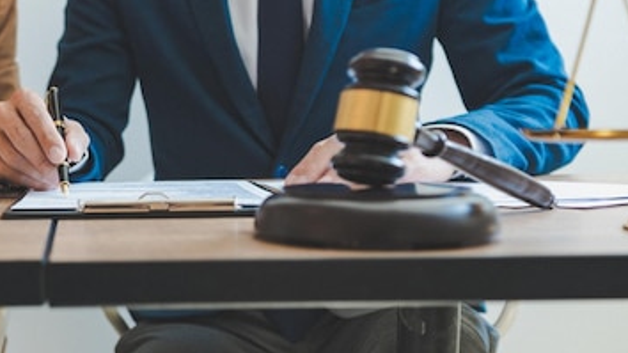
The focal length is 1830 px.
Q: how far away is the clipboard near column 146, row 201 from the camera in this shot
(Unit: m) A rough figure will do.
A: Roughly 1.7 m from the viewpoint.
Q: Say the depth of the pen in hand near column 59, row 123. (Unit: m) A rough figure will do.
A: Around 2.0 m.
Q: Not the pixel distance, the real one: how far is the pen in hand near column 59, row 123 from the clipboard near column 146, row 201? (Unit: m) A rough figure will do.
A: It comes to 0.3 m.
